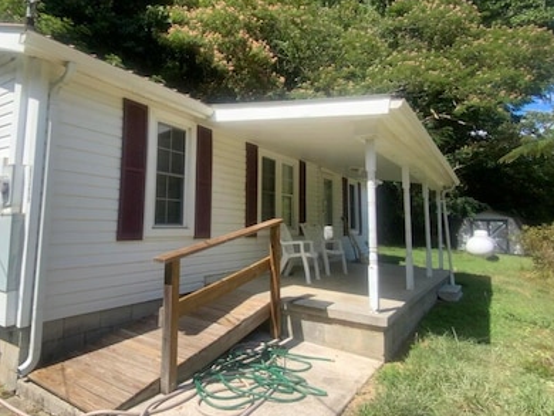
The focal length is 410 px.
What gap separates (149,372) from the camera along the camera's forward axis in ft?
10.7

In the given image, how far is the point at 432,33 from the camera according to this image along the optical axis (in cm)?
1398

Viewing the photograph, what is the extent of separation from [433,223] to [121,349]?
1669 cm

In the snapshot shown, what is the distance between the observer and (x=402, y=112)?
4.47m

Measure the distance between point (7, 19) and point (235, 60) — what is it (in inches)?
223

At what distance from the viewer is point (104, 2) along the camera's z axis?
10476 millimetres

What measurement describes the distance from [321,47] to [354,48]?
39.7 inches

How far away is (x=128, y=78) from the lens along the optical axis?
3.90 meters

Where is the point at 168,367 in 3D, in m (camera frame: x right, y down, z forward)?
(-0.88, 1.25, 3.20)

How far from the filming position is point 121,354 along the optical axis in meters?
3.56

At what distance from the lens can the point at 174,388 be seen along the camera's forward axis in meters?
3.25

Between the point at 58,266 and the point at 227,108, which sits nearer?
the point at 58,266

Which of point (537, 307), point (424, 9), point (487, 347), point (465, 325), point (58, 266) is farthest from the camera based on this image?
point (424, 9)

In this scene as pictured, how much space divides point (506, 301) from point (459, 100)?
859cm

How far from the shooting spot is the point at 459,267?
11940 mm

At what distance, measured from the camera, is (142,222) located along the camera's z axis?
14.4ft

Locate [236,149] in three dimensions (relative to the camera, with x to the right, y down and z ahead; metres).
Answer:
(-0.65, -0.90, 6.13)

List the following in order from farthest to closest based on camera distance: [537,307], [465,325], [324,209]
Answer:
[324,209] > [537,307] > [465,325]

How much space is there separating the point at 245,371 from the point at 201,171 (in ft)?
8.32

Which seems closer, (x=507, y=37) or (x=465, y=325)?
(x=465, y=325)

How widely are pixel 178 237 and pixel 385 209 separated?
1554 centimetres

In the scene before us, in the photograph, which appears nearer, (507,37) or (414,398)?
(414,398)

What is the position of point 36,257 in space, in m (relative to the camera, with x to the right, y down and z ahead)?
(-2.07, 0.43, 3.23)
